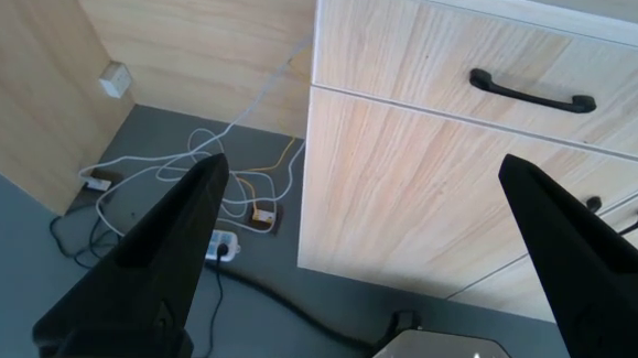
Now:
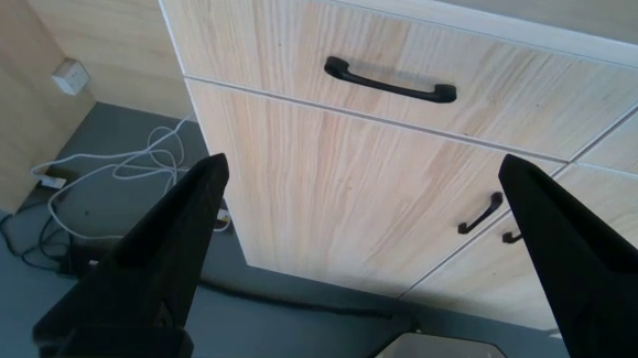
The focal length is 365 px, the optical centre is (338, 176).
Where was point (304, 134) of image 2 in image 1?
[415, 142]
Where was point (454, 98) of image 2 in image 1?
[593, 109]
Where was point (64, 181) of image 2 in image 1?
[109, 183]
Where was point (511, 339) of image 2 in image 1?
[555, 338]
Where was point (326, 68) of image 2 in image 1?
[472, 80]
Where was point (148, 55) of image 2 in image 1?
[196, 58]
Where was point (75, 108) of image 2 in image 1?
[118, 110]
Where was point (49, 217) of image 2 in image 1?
[97, 219]
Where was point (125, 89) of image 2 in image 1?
[167, 91]
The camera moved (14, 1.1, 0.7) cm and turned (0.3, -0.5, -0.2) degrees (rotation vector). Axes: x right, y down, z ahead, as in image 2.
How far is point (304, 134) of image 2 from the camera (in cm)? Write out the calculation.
Match in image 1: (415, 142)
Lens distortion: small
With the camera's turn undone = (415, 142) rotated by (-0.3, 0.5, 0.2) degrees = (418, 144)
Parallax in x = 418 - 304 = 114 px
Pixels from centre = 418 - 338 = 80 px
Depth = (focal length × move right - pixels from centre × move ahead) / parallax = (365 × 14 - 80 × 0.7) / 114 = (5110 - 56) / 114 = 5054 / 114 = 44.3 cm
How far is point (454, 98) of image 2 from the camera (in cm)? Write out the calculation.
Match in image 1: (593, 109)
Lens distortion: small
With the camera's turn undone = (593, 109) rotated by (-0.3, 0.5, 0.2) degrees = (598, 111)
Parallax in x = 598 - 454 = 144 px
Pixels from centre = 598 - 338 = 260 px
Depth = (focal length × move right - pixels from centre × move ahead) / parallax = (365 × 14 - 260 × 0.7) / 144 = (5110 - 182) / 144 = 4928 / 144 = 34.2 cm
